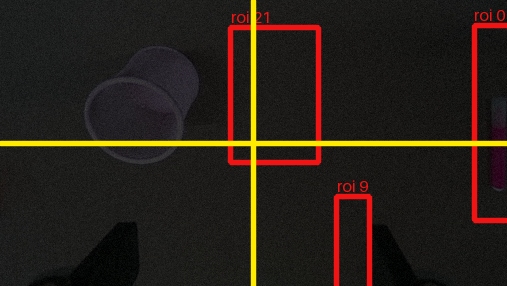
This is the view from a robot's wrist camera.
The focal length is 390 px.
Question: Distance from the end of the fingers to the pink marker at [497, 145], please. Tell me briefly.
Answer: About 41.1 cm from the pink marker at [497, 145].

